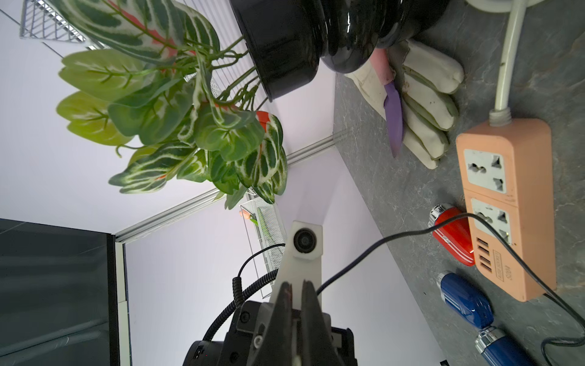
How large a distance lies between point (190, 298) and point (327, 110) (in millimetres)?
785

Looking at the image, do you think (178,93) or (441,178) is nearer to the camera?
(178,93)

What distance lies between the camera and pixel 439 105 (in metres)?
0.22

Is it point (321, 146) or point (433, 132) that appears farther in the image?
point (321, 146)

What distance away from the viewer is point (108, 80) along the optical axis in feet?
0.43

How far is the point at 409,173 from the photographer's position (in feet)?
1.17

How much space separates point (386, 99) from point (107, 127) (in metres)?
0.34

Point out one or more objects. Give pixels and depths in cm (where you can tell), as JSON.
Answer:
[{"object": "orange power strip", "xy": [506, 202], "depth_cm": 17.1}, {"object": "black cable", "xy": [395, 236]}, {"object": "red electric shaver", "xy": [452, 234], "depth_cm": 25.7}]

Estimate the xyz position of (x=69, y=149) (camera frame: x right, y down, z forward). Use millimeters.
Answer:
(-508, -59, 463)

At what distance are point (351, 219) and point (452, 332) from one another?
1.209 ft

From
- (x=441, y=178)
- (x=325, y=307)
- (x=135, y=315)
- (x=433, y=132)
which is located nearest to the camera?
(x=433, y=132)

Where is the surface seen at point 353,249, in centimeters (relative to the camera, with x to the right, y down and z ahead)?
(20.6, 22.8, 70.7)

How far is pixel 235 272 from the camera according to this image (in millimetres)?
740

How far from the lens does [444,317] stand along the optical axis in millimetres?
447

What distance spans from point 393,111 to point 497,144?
0.16 m

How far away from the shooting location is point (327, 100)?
622mm

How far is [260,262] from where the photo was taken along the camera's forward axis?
732 millimetres

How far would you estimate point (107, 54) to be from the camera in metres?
0.13
